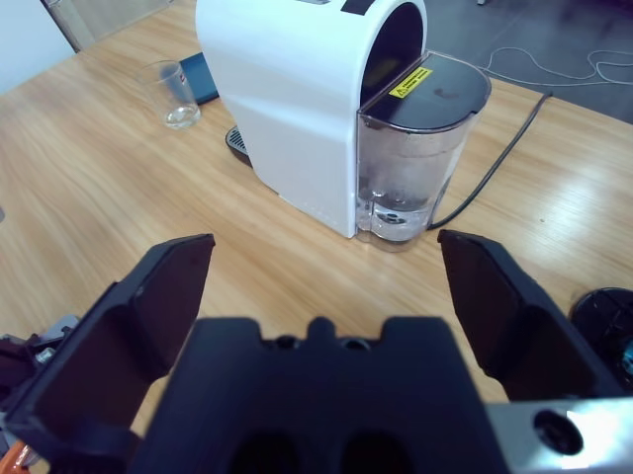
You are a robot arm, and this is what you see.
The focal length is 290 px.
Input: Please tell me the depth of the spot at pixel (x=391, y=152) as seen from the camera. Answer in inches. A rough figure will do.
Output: It's roughly 9 inches from the lens.
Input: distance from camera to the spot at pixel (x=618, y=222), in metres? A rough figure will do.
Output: Around 0.34 metres.
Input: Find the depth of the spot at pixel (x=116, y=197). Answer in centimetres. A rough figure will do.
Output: The depth is 43 centimetres.
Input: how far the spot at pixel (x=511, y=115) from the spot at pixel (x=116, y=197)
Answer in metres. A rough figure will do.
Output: Close to 0.61 metres.
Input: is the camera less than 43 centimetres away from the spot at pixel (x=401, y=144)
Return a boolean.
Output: true
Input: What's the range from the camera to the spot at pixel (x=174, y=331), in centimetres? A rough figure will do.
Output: 9 centimetres from the camera.
